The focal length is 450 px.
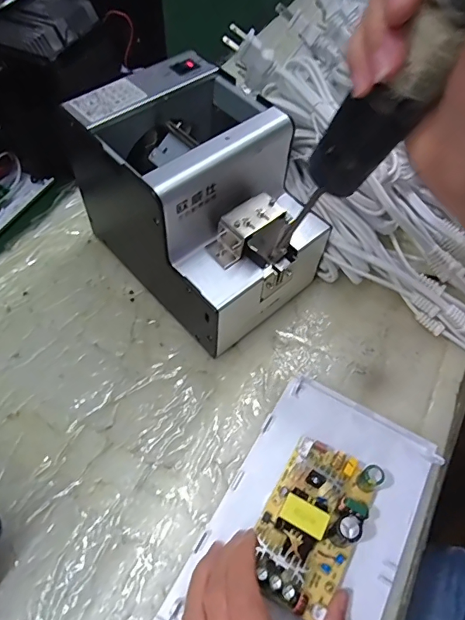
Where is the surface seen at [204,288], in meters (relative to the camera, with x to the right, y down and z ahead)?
(-0.020, -0.015, 0.323)

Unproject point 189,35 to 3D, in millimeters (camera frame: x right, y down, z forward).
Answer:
(-124, -797, 1292)

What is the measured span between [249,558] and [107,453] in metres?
0.133

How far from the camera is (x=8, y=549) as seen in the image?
292 millimetres

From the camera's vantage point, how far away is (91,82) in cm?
53.5

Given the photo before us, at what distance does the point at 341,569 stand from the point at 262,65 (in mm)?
403

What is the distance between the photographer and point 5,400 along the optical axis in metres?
0.346

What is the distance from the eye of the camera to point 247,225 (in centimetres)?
32.4

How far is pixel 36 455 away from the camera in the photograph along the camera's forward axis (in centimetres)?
32.5

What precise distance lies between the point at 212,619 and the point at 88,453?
0.475 feet

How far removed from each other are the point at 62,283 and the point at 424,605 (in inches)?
18.63

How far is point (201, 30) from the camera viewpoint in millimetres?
1285

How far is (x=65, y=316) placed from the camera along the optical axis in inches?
15.30

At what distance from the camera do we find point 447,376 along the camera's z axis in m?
0.380

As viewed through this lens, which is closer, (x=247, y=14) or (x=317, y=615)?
(x=317, y=615)

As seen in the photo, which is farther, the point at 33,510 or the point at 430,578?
the point at 430,578

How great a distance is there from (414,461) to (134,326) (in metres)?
0.249

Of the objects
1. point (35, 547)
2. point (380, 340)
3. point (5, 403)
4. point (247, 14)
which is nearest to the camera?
point (35, 547)

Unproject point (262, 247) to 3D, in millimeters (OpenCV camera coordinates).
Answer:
(23, -48, 342)

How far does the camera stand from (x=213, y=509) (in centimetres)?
31.0

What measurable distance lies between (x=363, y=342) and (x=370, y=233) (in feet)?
0.309

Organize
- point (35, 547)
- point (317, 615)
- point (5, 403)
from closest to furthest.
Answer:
point (317, 615) < point (35, 547) < point (5, 403)

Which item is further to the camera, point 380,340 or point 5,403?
point 380,340
